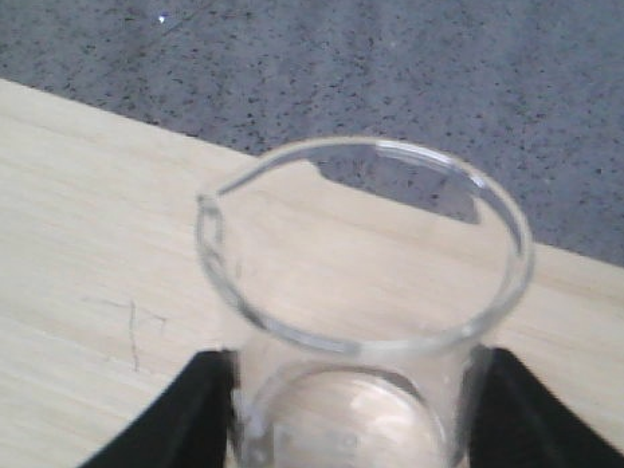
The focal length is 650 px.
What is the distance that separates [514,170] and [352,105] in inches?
2.79

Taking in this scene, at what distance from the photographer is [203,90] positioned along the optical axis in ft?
0.870

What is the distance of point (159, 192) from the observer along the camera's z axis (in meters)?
0.190

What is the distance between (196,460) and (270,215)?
4.0 cm

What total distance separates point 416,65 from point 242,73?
8.0 cm

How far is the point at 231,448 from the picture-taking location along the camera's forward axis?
0.386 feet

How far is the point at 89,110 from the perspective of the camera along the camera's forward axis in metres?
0.217

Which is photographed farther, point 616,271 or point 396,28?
point 396,28

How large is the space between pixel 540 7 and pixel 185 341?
0.982ft

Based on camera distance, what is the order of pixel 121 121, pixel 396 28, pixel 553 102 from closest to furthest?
1. pixel 121 121
2. pixel 553 102
3. pixel 396 28

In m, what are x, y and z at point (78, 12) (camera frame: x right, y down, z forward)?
(-0.104, -0.099, 0.303)

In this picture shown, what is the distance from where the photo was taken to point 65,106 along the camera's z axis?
21.7 cm

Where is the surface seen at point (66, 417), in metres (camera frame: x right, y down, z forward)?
(-0.049, 0.037, 0.138)

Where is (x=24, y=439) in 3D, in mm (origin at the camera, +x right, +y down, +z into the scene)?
(-55, 40, 134)

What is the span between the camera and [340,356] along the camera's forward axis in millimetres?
90

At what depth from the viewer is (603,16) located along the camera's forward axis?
1.169 feet

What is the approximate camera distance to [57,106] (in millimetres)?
216

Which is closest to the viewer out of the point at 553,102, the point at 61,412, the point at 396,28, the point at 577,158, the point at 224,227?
the point at 224,227

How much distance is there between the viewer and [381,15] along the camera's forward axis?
0.332m

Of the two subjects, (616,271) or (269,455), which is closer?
(269,455)

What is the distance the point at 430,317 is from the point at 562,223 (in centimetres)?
11.8

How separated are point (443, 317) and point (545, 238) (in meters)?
0.107

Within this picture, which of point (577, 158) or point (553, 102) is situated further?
point (553, 102)
